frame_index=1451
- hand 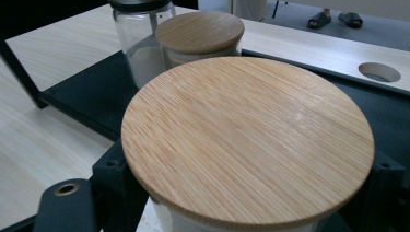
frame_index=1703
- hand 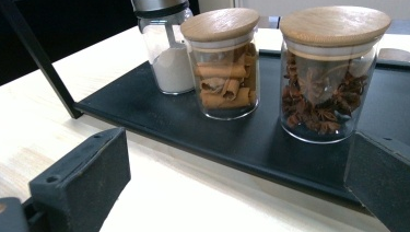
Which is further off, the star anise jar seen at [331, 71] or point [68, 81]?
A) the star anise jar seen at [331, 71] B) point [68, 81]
B)
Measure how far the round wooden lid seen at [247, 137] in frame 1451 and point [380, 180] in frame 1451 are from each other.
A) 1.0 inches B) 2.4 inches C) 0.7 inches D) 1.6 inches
D)
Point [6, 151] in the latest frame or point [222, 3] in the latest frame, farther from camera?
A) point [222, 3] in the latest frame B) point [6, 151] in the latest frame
A)
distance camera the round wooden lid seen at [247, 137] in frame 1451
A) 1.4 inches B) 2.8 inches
B)
